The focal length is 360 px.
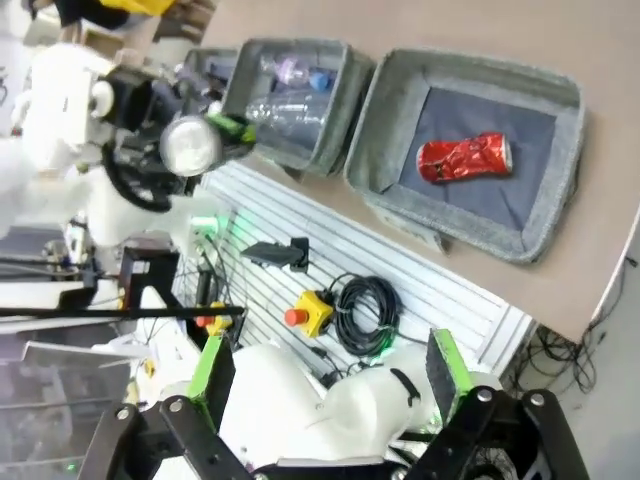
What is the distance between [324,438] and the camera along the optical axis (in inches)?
13.70

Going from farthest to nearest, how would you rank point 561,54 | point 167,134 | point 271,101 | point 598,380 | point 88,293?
point 88,293
point 598,380
point 271,101
point 561,54
point 167,134

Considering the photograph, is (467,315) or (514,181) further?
(467,315)

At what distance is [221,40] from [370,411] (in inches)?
39.41

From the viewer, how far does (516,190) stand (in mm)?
417

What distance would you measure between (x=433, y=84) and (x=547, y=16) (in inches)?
8.50

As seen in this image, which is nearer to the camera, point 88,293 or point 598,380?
point 598,380

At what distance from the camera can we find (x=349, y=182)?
0.497 m

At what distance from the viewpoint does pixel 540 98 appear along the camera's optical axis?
0.379 m

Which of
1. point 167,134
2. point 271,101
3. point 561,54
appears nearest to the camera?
point 167,134

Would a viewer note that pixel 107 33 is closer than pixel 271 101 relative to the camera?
No

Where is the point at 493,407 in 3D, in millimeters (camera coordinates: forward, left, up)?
(93, -52, -48)

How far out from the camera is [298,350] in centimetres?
84.2

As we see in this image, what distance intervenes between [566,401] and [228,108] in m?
1.436

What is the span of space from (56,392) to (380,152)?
3385 mm

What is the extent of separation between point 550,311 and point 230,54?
0.890m

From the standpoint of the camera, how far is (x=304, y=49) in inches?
24.11

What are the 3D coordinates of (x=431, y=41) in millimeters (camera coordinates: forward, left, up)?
(500, -178, 331)

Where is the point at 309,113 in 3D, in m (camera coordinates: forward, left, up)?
(0.658, 0.020, 0.254)

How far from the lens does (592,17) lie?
32.8 cm

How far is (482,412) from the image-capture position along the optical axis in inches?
3.56

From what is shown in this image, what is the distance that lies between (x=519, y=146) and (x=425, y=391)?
383mm

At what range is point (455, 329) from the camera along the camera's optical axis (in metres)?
0.603
